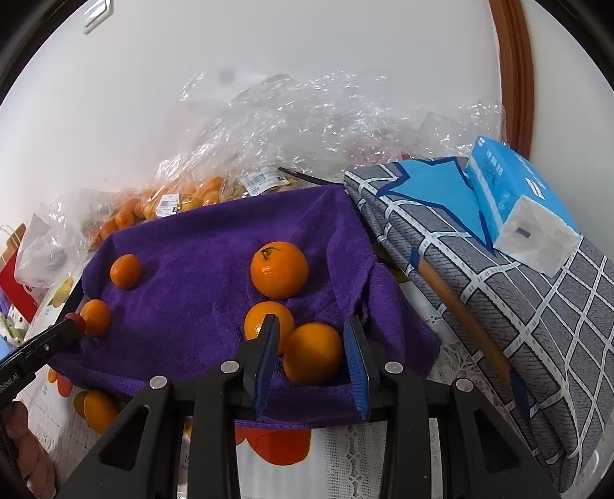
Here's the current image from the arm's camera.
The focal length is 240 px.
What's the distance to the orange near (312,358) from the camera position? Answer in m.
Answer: 0.106 m
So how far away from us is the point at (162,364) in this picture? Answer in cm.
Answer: 14.2 cm
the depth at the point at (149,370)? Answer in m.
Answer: 0.138 m
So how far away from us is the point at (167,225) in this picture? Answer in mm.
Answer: 259 mm
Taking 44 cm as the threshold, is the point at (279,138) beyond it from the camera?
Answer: No
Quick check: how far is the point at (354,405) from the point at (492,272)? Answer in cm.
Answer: 11.0 cm
